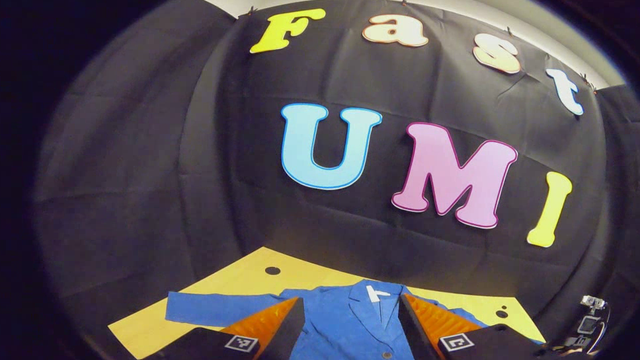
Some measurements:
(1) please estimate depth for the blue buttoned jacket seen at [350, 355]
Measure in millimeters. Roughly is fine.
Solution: Its depth is about 281 millimetres.
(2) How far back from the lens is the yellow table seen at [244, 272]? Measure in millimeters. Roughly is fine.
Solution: 648 millimetres.
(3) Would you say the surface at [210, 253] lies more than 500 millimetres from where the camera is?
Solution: Yes
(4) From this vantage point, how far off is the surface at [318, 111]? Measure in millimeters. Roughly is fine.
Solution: The surface at [318, 111] sits about 671 millimetres away.
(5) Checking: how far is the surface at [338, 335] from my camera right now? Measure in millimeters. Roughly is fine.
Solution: Looks like 346 millimetres.
